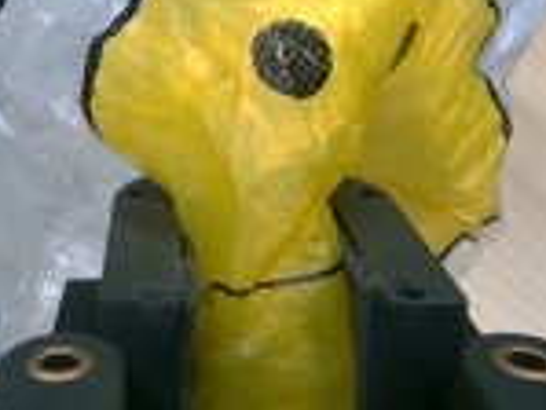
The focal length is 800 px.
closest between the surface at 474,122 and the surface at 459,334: The surface at 459,334.
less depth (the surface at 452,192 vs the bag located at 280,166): The bag located at 280,166.
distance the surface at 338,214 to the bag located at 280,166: 1.2cm.
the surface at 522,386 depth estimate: 7.2cm.
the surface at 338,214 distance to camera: 9.6cm.
